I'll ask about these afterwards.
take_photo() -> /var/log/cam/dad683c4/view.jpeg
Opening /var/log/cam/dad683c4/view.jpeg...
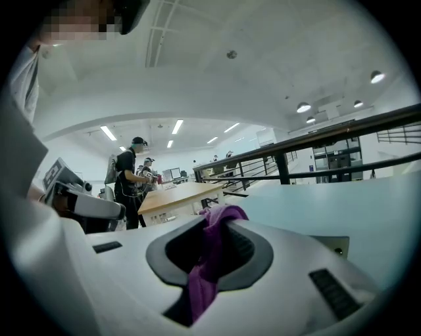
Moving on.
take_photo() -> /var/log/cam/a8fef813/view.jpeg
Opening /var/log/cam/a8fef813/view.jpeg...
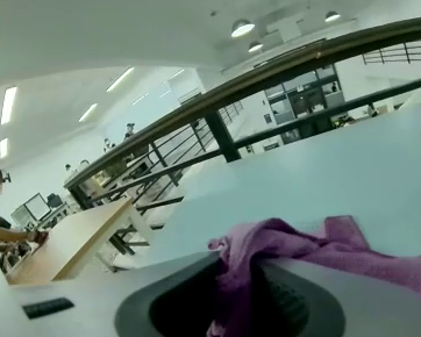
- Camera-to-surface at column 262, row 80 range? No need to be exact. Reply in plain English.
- The estimated depth of the surface at column 262, row 80 from the camera is 0.6 m.
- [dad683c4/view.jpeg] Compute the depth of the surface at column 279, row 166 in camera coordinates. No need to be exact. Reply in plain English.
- Relative to the camera, the surface at column 279, row 166 sits at a depth of 0.6 m.
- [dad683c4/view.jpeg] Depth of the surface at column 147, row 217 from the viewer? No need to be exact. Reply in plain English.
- The surface at column 147, row 217 lies at roughly 0.6 m from the camera.
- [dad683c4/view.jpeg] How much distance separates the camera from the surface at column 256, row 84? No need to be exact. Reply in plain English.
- In camera coordinates, the surface at column 256, row 84 has a depth of 2.4 m.
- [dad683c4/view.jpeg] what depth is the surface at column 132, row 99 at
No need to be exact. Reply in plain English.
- The surface at column 132, row 99 has a depth from the camera of 1.3 m.
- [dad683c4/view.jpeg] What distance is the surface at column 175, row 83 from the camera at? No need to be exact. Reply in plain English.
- From the lens, the surface at column 175, row 83 is about 1.7 m away.
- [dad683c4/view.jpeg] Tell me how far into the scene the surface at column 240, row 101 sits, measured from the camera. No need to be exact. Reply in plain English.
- The distance between the lens and the surface at column 240, row 101 is 2.6 m.
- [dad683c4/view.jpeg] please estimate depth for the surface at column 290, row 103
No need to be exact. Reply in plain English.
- Relative to the camera, the surface at column 290, row 103 sits at a depth of 3.1 m.
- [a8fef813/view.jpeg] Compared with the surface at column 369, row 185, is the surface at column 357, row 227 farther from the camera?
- No
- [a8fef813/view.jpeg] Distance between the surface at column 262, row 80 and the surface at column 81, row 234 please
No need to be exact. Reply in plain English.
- The surface at column 81, row 234 lies at a distance from the surface at column 262, row 80 of about 1.1 m.
